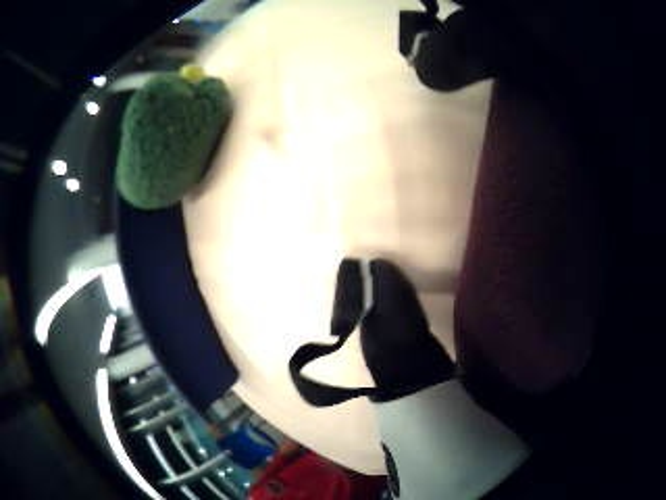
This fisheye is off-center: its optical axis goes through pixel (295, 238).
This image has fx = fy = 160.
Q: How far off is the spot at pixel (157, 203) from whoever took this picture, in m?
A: Estimated at 0.103m.
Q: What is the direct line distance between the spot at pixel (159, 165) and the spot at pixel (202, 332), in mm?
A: Close to 202mm.
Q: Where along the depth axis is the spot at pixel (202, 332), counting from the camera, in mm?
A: The spot at pixel (202, 332) sits about 177mm away.
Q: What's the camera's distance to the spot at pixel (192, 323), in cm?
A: I'd estimate 16.8cm.
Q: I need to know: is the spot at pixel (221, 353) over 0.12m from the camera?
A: yes
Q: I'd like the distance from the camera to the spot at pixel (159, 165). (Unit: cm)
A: That's 7.7cm.
